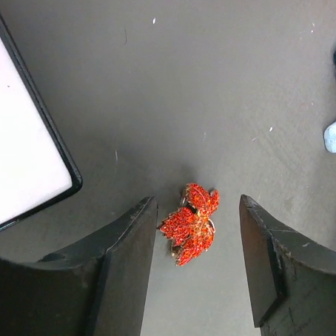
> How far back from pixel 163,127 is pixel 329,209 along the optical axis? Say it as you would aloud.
Ninety-seven millimetres
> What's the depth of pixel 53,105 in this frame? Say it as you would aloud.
One hundred twenty-five millimetres
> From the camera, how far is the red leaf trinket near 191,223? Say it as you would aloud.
One hundred fifty-three millimetres
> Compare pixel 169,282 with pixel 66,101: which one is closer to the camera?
Pixel 66,101
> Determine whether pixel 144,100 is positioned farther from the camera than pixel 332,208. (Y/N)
N
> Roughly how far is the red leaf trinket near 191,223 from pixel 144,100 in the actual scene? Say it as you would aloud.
Sixty-eight millimetres
